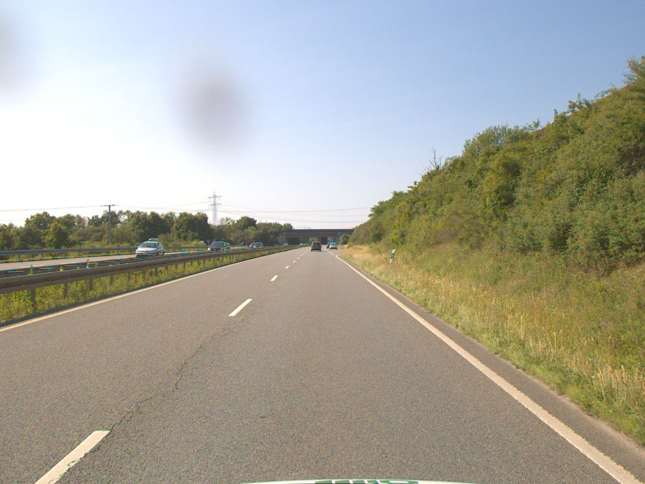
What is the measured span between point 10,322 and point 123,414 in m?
7.62

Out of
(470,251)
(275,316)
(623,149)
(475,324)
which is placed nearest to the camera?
(475,324)

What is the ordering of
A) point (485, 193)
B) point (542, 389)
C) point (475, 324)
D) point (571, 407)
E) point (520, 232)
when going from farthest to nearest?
point (485, 193) → point (520, 232) → point (475, 324) → point (542, 389) → point (571, 407)

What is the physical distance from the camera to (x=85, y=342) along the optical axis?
9779 millimetres

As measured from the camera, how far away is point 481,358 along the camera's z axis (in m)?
8.48

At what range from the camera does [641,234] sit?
46.7 feet

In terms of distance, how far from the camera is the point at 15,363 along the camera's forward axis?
8.10 meters

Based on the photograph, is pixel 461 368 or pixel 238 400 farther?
pixel 461 368

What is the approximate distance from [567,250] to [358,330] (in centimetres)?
831

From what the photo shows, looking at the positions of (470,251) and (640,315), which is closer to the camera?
(640,315)

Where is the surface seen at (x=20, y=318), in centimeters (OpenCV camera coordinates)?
(-589, 143, 1280)

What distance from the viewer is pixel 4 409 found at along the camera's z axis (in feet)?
19.4

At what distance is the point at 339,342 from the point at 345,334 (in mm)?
728

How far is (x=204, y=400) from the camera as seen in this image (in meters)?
6.27

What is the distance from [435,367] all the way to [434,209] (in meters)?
34.5

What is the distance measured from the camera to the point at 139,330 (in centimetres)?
1110

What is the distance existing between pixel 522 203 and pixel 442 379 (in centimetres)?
1837

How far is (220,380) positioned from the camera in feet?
23.3

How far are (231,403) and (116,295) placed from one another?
13.0 meters

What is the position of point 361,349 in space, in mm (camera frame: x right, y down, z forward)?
(547, 1445, 9181)

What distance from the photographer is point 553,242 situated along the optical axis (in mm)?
18796

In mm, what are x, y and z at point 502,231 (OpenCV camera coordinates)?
(6737, -370, 24278)
